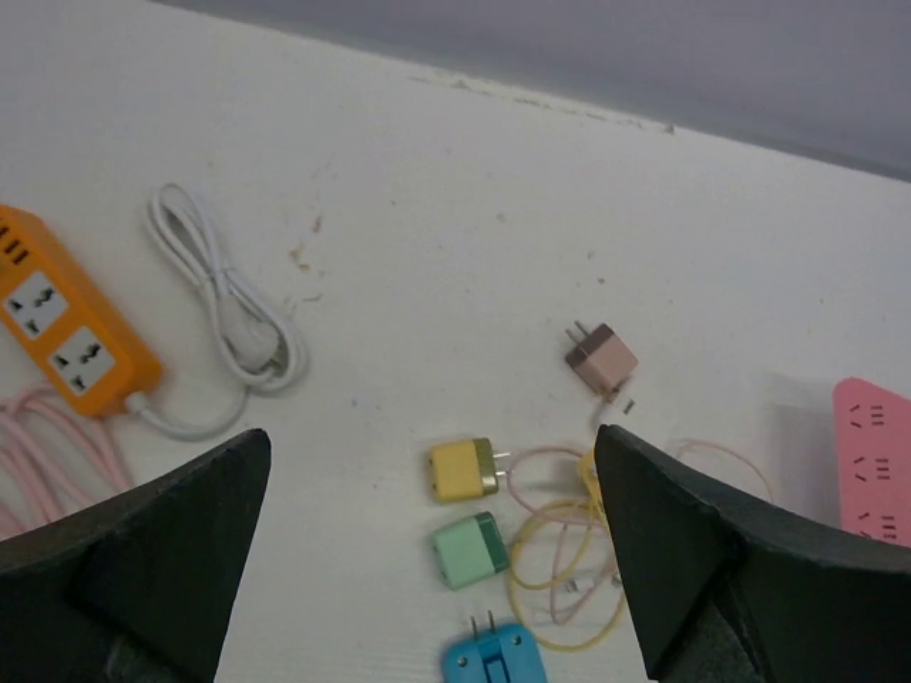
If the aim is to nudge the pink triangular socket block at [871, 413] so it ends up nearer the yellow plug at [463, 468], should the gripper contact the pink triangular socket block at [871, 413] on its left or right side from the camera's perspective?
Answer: right
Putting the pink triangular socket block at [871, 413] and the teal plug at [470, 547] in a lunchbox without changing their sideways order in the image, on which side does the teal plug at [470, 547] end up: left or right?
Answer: left
